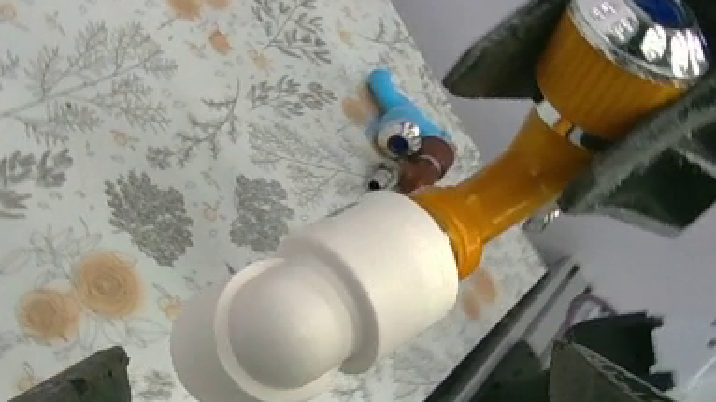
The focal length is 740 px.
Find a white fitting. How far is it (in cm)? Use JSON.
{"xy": [359, 281], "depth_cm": 15.7}
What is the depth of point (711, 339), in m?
0.50
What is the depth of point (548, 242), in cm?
86.0
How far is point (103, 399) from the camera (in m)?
0.13
